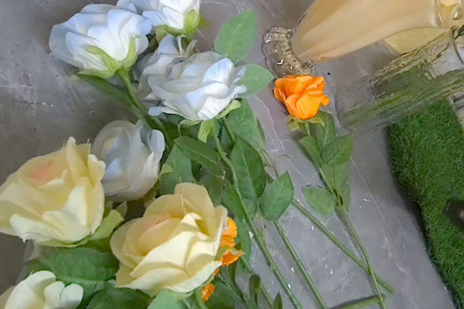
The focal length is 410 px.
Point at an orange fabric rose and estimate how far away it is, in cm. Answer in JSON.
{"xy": [302, 95], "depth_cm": 53.5}
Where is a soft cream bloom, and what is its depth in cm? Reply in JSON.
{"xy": [48, 203], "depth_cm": 24.1}
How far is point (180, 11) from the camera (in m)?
0.400
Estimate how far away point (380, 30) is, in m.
0.463
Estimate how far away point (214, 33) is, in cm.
51.8
